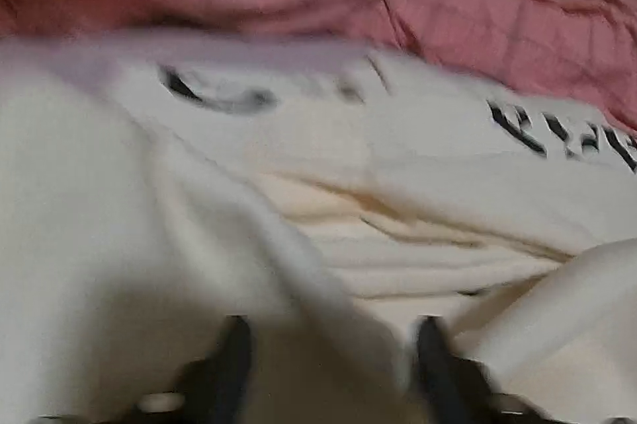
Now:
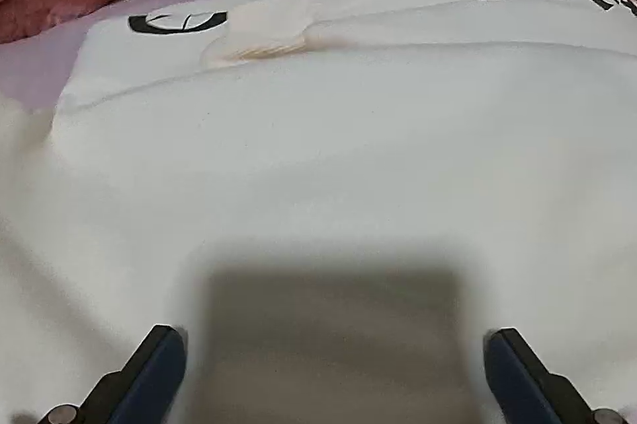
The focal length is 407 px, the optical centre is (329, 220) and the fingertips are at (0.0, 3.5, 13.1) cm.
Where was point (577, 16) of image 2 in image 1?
[611, 178]
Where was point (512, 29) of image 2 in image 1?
[556, 197]
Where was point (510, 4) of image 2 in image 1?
[554, 160]
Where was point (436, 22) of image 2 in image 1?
[491, 180]
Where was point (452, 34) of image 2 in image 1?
[506, 201]
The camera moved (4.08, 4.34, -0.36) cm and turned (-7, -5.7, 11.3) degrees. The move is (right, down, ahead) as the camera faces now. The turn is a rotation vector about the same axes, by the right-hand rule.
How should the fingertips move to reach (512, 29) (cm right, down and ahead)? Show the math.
In image 1: (556, 197)
Lens distortion: significant, but it mostly cancels in the depth
With the camera's turn undone = (556, 197) rotated by (7, 5.7, -11.3) degrees = (603, 91)
Parallax in x = 603 - 512 = 91 px
Pixels from centre = 603 - 329 = 274 px
Depth = (focal length × move right - pixels from centre × move ahead) / parallax = (407 × 4.08 - 274 × (-0.36)) / 91 = (1660.56 - (-98.64)) / 91 = 1759.2 / 91 = 19.3 cm
Right of the camera ≈ 10.2 cm
Down from the camera ≈ -10.7 cm
Offset = (right, down, depth) - fingertips = (10.2, -10.7, 19.3) - (0.0, 3.5, 13.1) = (10.2, -14.2, 6.2) cm
If I closed now, would that point be between the fingertips? no
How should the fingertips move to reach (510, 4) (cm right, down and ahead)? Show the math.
In image 1: (554, 160)
Lens distortion: significant, but it mostly cancels in the depth
With the camera's turn undone = (554, 160) rotated by (7, 5.7, -11.3) degrees = (596, 51)
Parallax in x = 596 - 510 = 86 px
Pixels from centre = 596 - 329 = 267 px
Depth = (focal length × move right - pixels from centre × move ahead) / parallax = (407 × 4.08 - 267 × (-0.36)) / 86 = (1660.56 - (-96.12)) / 86 = 1756.68 / 86 = 20.4 cm
Right of the camera ≈ 10.9 cm
Down from the camera ≈ -13.1 cm
Offset = (right, down, depth) - fingertips = (10.9, -13.1, 20.4) - (0.0, 3.5, 13.1) = (10.9, -16.6, 7.3) cm
If I closed now, would that point be between the fingertips? no
